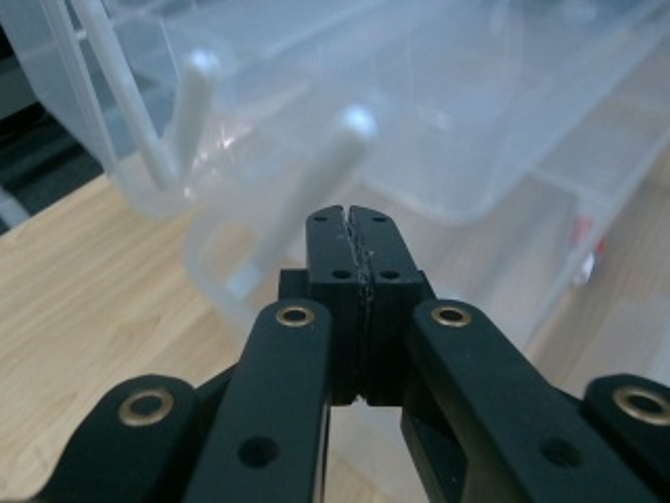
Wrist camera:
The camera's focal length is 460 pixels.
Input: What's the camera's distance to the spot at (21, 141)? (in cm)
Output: 168.4
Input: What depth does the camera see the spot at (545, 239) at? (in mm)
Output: 321
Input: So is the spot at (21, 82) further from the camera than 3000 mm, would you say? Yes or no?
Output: no
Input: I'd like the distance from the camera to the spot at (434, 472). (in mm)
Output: 71
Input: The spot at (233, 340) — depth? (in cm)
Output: 28.3
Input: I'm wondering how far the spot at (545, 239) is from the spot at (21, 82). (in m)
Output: 1.603
